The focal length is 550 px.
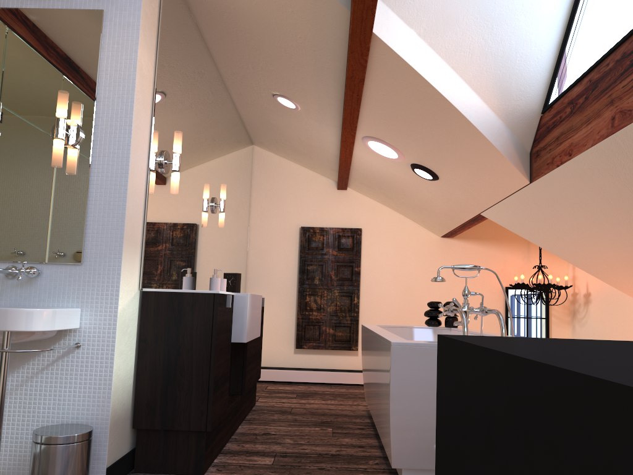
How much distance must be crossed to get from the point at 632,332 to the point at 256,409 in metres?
3.13

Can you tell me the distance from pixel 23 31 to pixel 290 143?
2.96 meters

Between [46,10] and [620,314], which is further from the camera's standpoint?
[620,314]

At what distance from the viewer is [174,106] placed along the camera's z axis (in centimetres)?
299

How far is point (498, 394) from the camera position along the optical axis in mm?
428

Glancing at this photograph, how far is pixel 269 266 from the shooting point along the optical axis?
5.82 metres

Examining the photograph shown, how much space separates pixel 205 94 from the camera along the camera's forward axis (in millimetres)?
3710

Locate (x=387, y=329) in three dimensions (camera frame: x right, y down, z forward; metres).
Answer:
(0.56, 0.55, 4.33)

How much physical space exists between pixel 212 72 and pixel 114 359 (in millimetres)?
2382

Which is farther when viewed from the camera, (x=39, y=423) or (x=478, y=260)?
(x=478, y=260)

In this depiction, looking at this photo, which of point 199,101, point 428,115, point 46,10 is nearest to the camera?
point 46,10

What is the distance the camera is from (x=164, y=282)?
9.61 ft

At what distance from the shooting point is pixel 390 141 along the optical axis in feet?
12.7

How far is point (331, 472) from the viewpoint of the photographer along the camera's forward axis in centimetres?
266

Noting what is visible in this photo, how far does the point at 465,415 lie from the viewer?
0.52 metres

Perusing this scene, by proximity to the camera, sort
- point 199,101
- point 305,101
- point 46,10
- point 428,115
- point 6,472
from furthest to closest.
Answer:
point 305,101 → point 199,101 → point 428,115 → point 46,10 → point 6,472

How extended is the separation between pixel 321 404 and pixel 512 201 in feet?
7.08

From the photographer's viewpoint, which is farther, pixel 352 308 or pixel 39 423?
pixel 352 308

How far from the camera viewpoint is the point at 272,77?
12.3ft

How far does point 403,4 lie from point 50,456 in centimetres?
250

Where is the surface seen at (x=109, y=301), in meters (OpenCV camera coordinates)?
(-0.88, 0.18, 2.34)

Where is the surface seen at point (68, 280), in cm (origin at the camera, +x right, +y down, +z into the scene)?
(-106, 9, 235)

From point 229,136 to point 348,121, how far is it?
4.31ft
